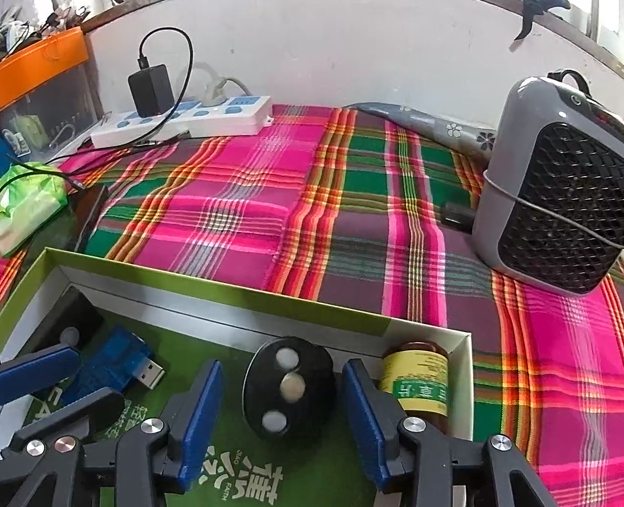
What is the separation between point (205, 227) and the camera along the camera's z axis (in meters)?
0.21

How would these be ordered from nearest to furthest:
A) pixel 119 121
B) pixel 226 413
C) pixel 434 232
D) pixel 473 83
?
pixel 226 413
pixel 434 232
pixel 473 83
pixel 119 121

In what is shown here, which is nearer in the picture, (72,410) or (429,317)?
(72,410)

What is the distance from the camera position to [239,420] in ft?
0.38

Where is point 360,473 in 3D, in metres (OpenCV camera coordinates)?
(0.023, 0.091, 0.103)

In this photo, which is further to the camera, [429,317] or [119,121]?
[119,121]

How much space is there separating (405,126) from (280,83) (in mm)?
186

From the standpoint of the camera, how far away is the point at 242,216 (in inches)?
8.30

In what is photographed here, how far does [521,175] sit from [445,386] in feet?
0.38

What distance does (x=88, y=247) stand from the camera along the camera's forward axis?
196mm

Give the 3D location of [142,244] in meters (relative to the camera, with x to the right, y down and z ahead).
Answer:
(-0.123, -0.009, 0.198)

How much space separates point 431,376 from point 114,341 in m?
0.14

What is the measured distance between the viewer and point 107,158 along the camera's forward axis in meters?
0.32

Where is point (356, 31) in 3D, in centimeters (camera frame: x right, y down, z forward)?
(6.5, -28.6, 31.4)

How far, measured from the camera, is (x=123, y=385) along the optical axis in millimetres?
114

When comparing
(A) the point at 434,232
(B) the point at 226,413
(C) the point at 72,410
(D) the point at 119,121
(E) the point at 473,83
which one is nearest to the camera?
(C) the point at 72,410

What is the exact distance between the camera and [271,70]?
37.6 centimetres

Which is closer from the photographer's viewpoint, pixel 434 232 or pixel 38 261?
pixel 38 261

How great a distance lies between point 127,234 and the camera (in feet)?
0.68

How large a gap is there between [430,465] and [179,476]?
0.06m

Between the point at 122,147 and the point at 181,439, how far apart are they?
1.251 ft

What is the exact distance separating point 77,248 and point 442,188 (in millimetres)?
307

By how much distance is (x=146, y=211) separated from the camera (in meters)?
0.22
